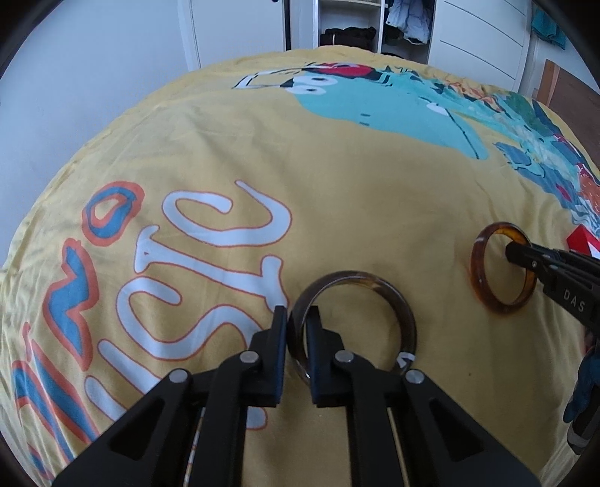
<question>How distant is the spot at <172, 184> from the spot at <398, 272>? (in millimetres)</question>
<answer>approx 203 mm</answer>
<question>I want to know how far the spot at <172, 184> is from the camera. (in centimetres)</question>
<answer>18.5 cm or so.</answer>
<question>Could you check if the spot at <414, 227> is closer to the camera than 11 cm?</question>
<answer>No</answer>
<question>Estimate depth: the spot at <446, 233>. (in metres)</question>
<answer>Depth: 0.157 m.</answer>
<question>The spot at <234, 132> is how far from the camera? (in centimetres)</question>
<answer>Close to 23.4 cm.</answer>
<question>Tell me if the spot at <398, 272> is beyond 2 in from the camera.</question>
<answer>Yes</answer>
